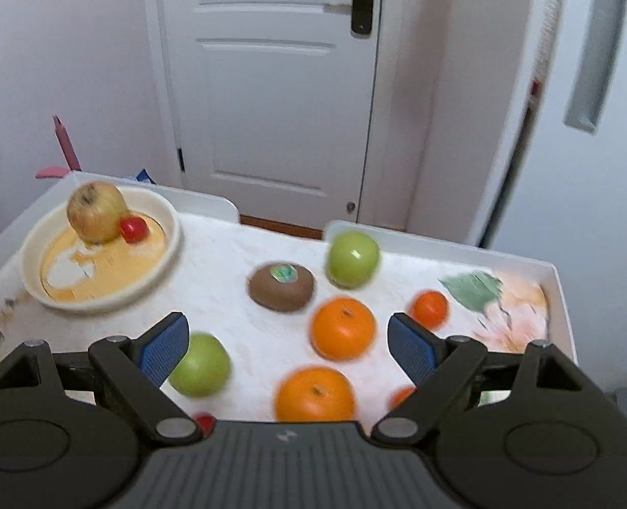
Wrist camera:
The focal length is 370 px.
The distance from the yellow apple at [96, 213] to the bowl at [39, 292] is 112 mm.
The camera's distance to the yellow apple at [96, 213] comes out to 372 mm.
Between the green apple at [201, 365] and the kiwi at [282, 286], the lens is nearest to the green apple.
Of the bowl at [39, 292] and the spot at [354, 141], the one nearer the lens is the bowl at [39, 292].
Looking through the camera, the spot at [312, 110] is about 1231 mm away.
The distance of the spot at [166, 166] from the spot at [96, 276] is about 1268 mm.
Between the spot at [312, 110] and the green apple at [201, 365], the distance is 1125 mm.
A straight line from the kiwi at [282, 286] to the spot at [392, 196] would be 1127 mm long.
